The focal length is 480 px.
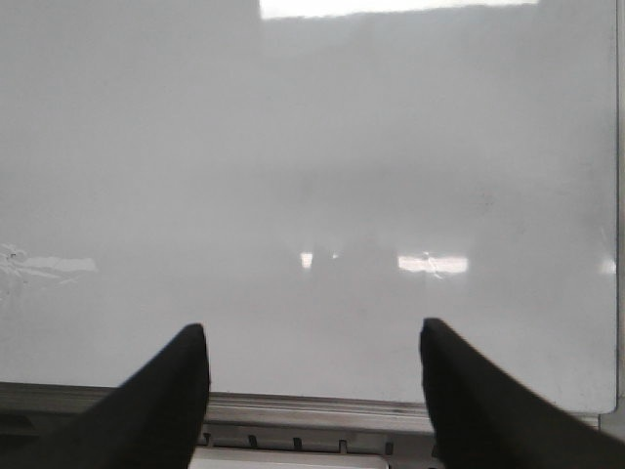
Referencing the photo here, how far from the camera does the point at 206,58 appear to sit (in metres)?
0.317

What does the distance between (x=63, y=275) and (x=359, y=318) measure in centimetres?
20.3

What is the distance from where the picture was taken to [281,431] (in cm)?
31.8

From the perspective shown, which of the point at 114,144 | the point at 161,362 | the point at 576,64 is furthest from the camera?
the point at 114,144

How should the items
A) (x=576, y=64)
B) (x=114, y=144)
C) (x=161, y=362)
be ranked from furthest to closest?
(x=114, y=144) > (x=576, y=64) > (x=161, y=362)

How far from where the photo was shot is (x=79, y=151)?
326 mm

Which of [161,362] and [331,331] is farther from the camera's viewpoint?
[331,331]

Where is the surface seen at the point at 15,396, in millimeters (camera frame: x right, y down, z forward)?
(-207, 118, 331)

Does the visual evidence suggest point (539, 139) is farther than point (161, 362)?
Yes

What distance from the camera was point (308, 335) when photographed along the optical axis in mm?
314

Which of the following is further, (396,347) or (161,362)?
(396,347)

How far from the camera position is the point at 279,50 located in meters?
0.313

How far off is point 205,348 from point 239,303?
21.5 cm

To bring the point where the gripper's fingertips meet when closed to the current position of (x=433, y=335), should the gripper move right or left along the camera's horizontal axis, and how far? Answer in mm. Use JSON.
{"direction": "right", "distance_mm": 25}

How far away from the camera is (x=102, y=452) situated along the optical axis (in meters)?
0.066

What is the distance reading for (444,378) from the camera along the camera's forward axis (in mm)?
97

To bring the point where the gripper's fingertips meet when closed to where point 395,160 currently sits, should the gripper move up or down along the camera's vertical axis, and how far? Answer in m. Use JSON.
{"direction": "up", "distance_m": 0.073}

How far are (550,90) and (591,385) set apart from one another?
0.184m

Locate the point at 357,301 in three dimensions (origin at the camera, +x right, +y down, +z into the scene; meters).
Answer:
(0.027, 0.050, 0.311)

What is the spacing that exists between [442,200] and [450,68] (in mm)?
83

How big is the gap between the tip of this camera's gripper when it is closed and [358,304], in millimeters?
197

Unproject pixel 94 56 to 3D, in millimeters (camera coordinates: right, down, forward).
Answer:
(-149, -113, 323)

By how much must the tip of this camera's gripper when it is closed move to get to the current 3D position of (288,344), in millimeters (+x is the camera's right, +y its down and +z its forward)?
(-19, 47, 198)

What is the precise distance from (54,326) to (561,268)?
1.100ft

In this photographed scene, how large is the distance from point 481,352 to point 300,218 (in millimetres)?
143

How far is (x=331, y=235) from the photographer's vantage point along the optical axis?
31.2 centimetres

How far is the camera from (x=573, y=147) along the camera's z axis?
298 millimetres
